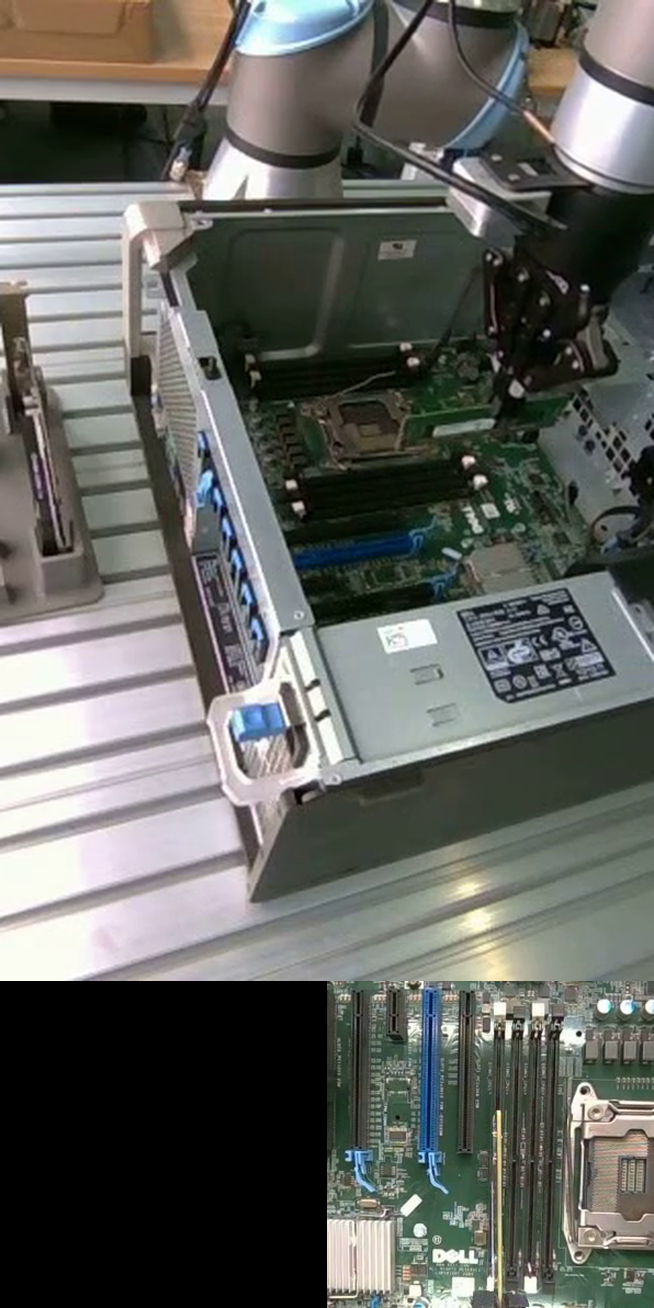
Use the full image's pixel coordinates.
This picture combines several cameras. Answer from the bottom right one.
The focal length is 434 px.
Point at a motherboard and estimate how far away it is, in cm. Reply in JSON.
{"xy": [398, 1236], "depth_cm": 25.4}
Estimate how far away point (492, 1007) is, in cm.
24.5
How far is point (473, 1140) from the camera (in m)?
0.248
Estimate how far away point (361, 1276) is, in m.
0.248
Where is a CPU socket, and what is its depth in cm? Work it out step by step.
Pixel: (633, 1165)
Edges: (630, 1248), (635, 1100)
Size in the image = sqrt((635 - 630)^2 + (1248 - 1100)^2) = 148 px
Actual size: about 8.3 cm
Depth = focal length * actual size / size in the image = 434 * 8.3 / 148 = 24.3 cm
